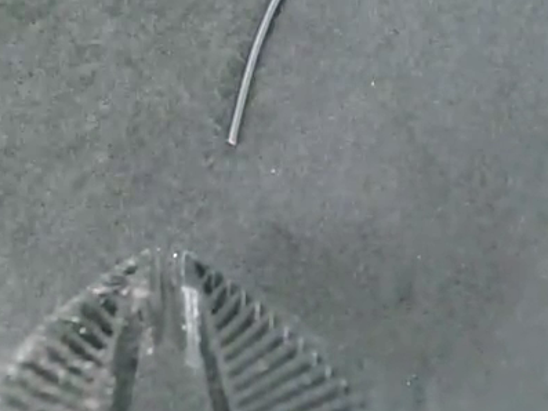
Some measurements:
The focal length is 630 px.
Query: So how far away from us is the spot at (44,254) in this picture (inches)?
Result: Approx. 7.0 inches
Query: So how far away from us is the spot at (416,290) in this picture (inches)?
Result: Approx. 8.5 inches
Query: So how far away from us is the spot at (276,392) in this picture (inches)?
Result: Approx. 3.7 inches
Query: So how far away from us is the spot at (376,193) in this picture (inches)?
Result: Approx. 8.2 inches
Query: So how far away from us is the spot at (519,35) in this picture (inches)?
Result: Approx. 8.6 inches
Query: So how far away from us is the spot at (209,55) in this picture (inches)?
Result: Approx. 7.3 inches
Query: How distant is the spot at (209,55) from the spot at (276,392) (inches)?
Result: Approx. 4.7 inches
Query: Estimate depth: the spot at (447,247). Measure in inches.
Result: Approx. 8.6 inches
